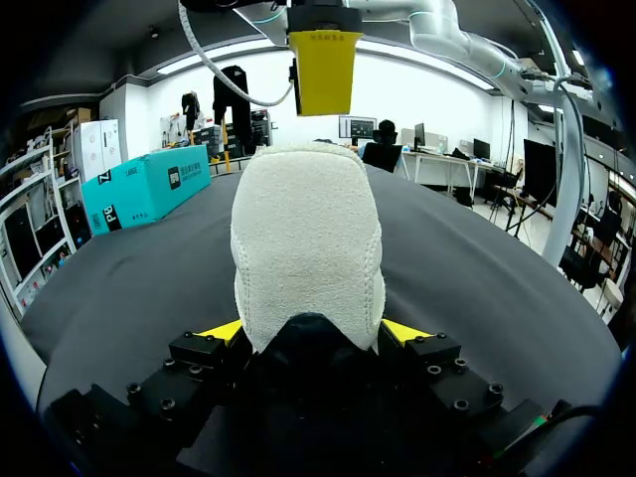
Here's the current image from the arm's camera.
What is the depth value of the point at (226,203)? A rough figure will do. Tell me briefly.

Roughly 18 inches.

Estimate how far from the lens the point at (193,107) is. A rough figure will do. Answer in a sentence.

It's 72 inches away.

Of the point at (164,223) and the point at (257,262), which is a longer way from the camera? Answer in a sentence.

That's the point at (164,223).

How much is the distance from the point at (226,203) to the point at (257,262)? A rough figure will do. Tell me briefly.

Somewhere around 17 inches.

Kindly provide the distance between the point at (164,223) and the point at (456,131). A rough figure will do. Tell me briefly.

Somewhere around 178 inches.

How far away does the point at (456,131) sit from the point where this was shot? A rough figure will do. Tell me briefly.

Roughly 117 inches.

What's the camera depth reading for the point at (246,204)? A rough figure will do. Answer in a sentence.

I'd estimate 3 inches.

